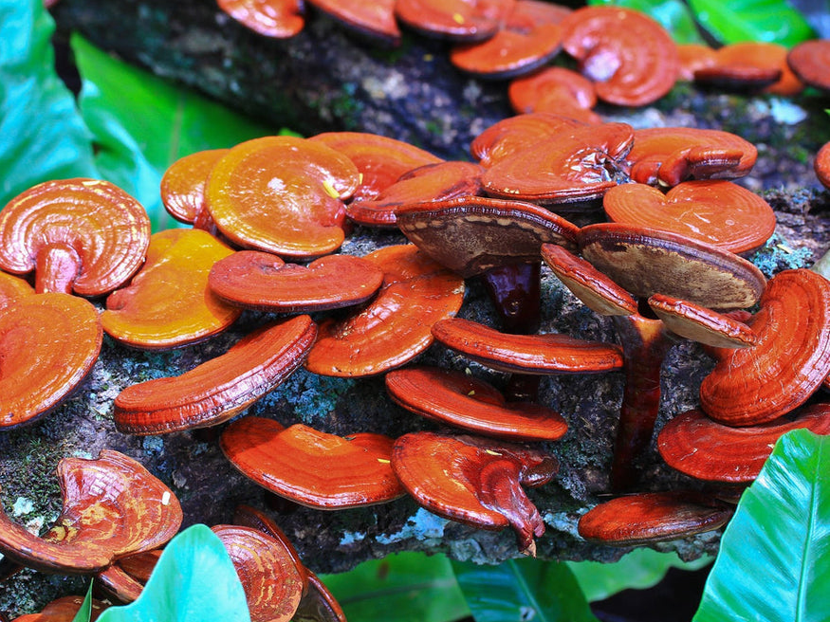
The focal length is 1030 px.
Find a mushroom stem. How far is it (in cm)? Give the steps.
Position in the image: (637, 393)
Edge pixels: (622, 489), (648, 318)
Size in the image = sqrt((648 - 622)^2 + (489 - 318)^2) = 173 px
Real size: about 8.4 cm
Depth = focal length * real size / size in the image = 1030 * 8.4 / 173 = 50.0 cm
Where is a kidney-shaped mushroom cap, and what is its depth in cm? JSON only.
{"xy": [84, 519], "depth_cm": 46.9}
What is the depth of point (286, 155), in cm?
59.4
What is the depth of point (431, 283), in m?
0.53
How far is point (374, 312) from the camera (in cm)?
52.7
